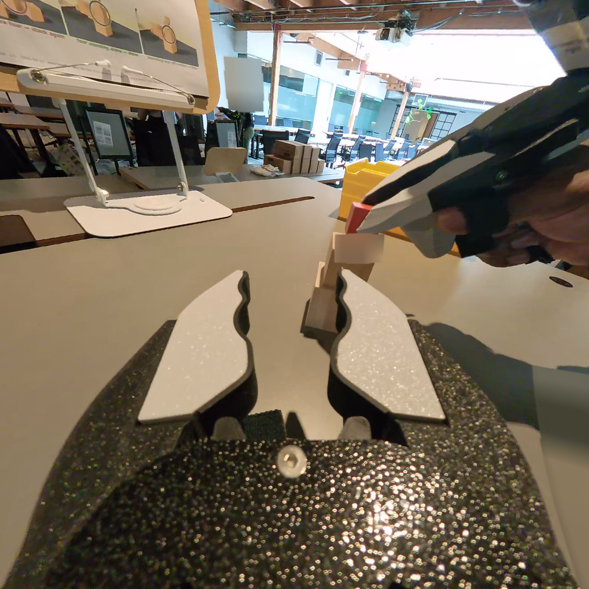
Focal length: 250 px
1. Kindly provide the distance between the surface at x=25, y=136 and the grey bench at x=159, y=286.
They're about 230.8 in apart.
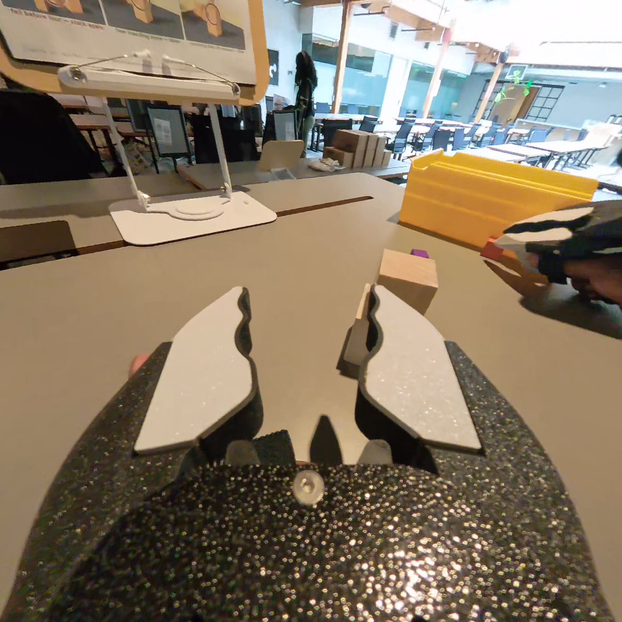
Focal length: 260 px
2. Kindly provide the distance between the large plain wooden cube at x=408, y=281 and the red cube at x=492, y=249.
They're about 12.9 in apart.
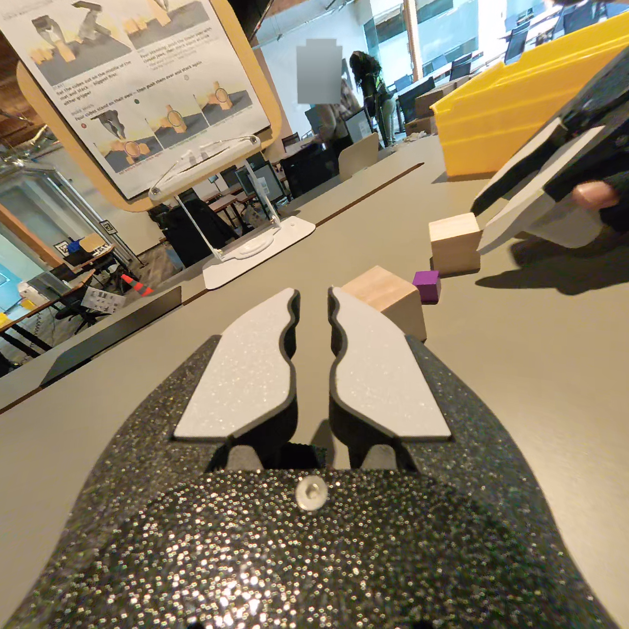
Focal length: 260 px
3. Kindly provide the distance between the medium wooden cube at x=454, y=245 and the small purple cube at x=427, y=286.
They're about 1.9 in apart.
